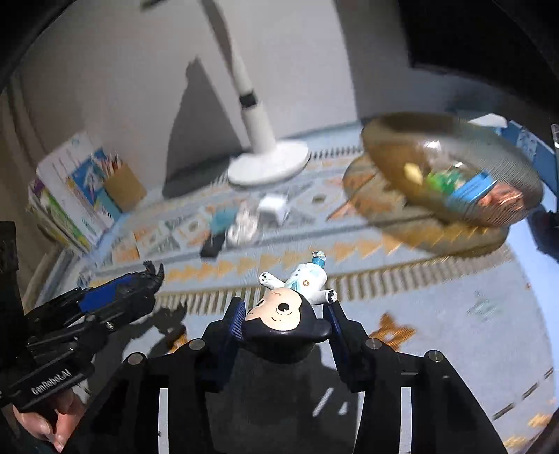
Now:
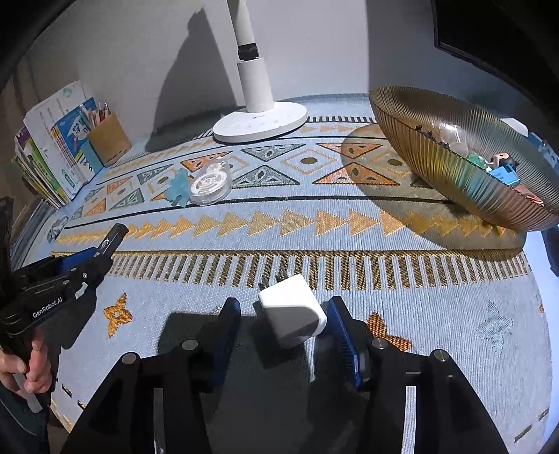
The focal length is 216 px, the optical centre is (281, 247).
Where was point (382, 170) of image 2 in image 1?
[379, 199]
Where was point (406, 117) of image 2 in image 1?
[393, 145]
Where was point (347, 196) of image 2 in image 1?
[354, 226]
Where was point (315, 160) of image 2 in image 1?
[324, 196]
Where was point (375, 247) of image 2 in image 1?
[381, 264]
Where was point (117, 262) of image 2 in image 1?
[168, 303]
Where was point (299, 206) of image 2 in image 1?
[320, 240]
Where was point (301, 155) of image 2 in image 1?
[312, 193]
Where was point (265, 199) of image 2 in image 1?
[291, 238]
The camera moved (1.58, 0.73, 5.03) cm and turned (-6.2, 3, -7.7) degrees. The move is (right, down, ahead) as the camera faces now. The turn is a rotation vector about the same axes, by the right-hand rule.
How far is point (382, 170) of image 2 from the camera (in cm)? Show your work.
In image 1: (379, 199)
Lens distortion: too large to triangulate
Estimated depth ~ 19.7 cm
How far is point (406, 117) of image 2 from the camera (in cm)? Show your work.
In image 1: (393, 145)
Lens distortion: too large to triangulate
Estimated depth ~ 21.6 cm
